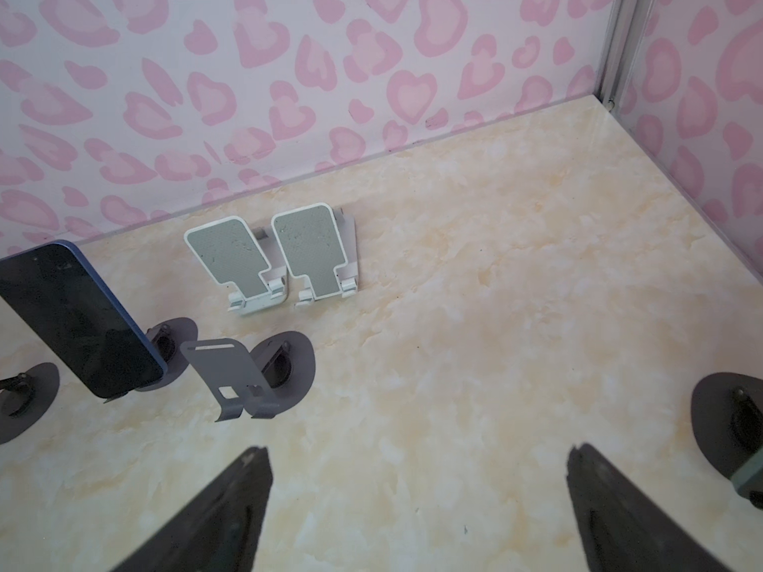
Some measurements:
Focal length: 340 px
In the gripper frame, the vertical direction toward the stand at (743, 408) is down.
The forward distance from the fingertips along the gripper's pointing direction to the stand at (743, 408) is 12.2cm.
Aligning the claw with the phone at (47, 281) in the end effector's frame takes 30.9cm left and 4.5cm down.
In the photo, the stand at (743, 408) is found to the right of the gripper.
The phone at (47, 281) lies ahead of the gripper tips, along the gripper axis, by 19.3cm.
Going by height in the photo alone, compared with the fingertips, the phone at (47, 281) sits higher.
